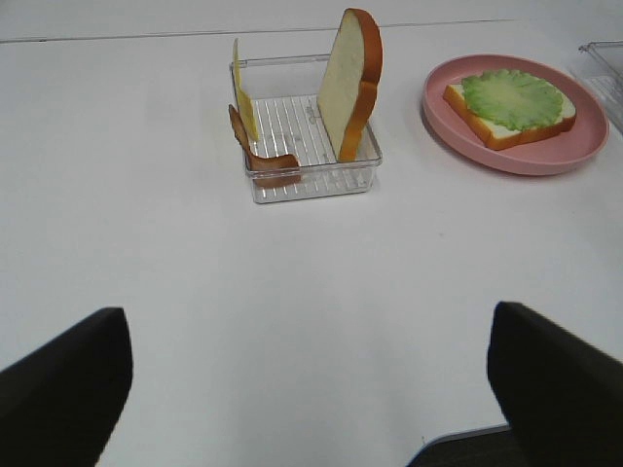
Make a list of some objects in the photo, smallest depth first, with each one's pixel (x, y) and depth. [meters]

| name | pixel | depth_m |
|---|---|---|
| white bread slice | [347, 96] | 0.489 |
| white bread slice | [494, 136] | 0.524 |
| yellow cheese slice | [246, 113] | 0.538 |
| pink plate | [566, 152] | 0.546 |

